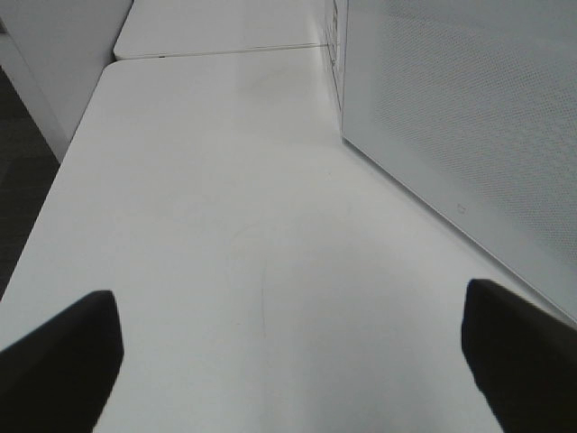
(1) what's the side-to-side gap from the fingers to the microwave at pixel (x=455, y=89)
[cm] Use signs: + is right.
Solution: +13.5
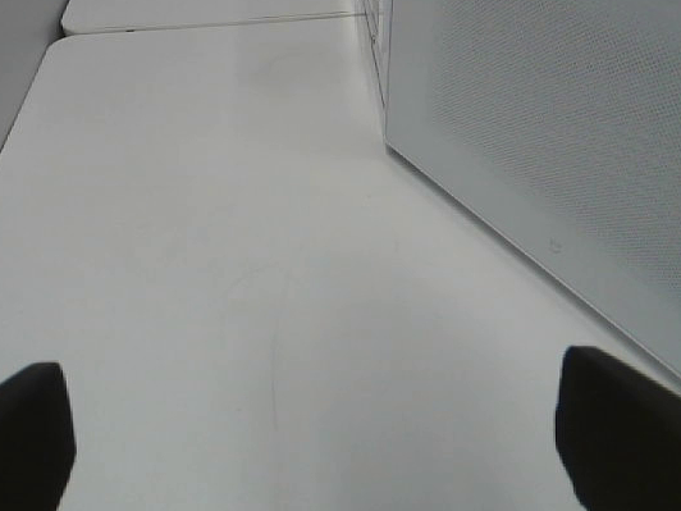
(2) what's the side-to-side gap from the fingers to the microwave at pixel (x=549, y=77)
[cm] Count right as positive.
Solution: +13.6
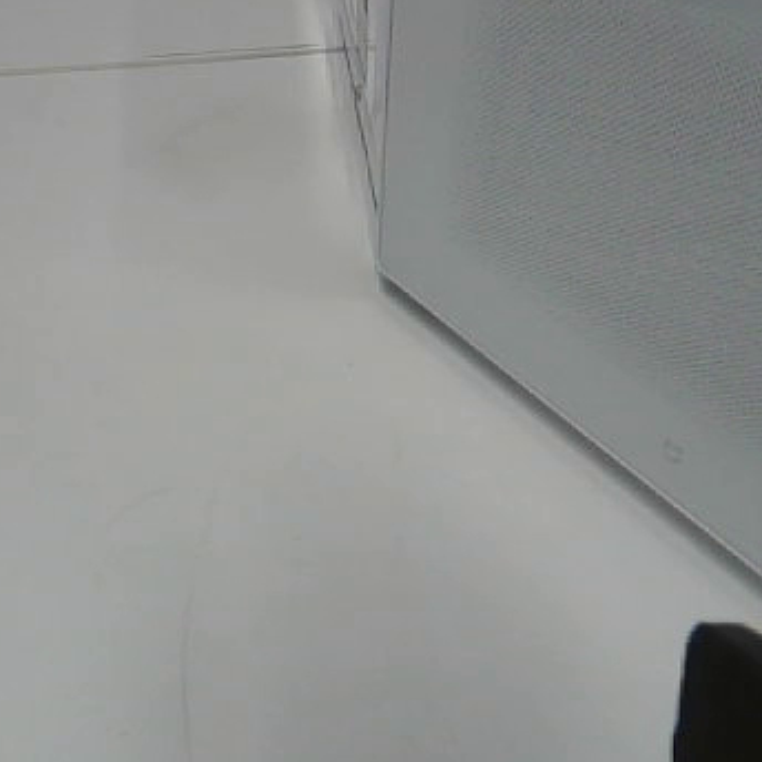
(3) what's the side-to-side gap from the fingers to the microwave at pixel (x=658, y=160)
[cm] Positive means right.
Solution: +13.5
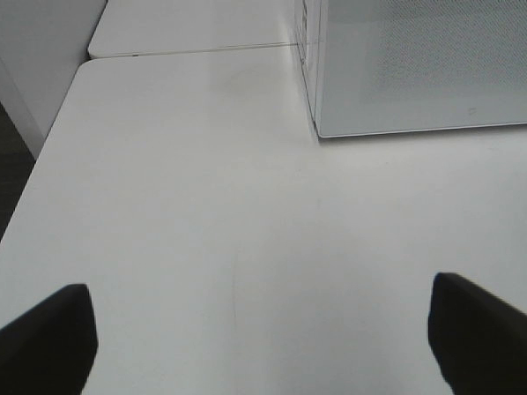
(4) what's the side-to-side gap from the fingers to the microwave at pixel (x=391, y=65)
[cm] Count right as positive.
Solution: +15.2
